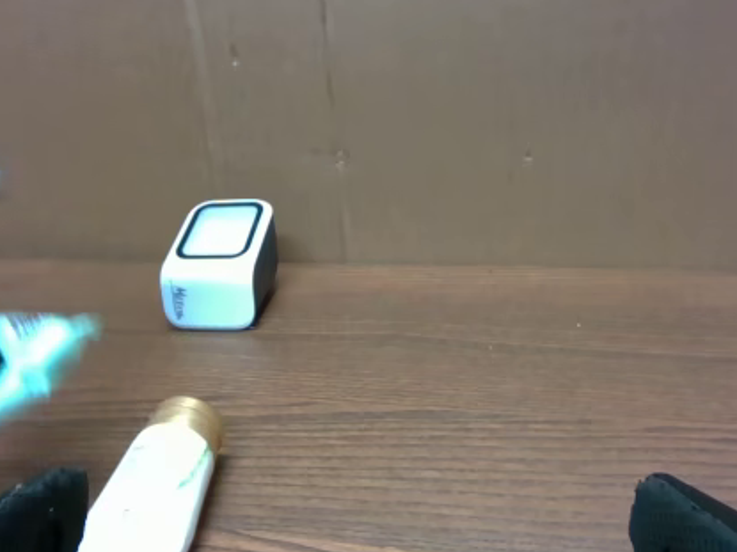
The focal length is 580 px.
**Question:** Distance of the surface at x=331, y=405 relative to the surface at x=407, y=151?
[A] 62.4 centimeters
[B] 29.8 centimeters
**Answer:** B

**Question:** Out of the surface at x=407, y=151 and the surface at x=437, y=458, which one is the farther away?
[A] the surface at x=407, y=151
[B] the surface at x=437, y=458
**Answer:** A

**Question:** I'm trying to figure out if the surface at x=659, y=320 or the surface at x=372, y=297 is closer to the camera. Which?
[A] the surface at x=372, y=297
[B] the surface at x=659, y=320
**Answer:** B

**Question:** camera to the surface at x=331, y=405 longer than camera to the surface at x=554, y=252?
[A] Yes
[B] No
**Answer:** B

**Question:** Would you say the surface at x=551, y=192 lies more than 100 centimeters from where the camera is?
[A] No
[B] Yes
**Answer:** A

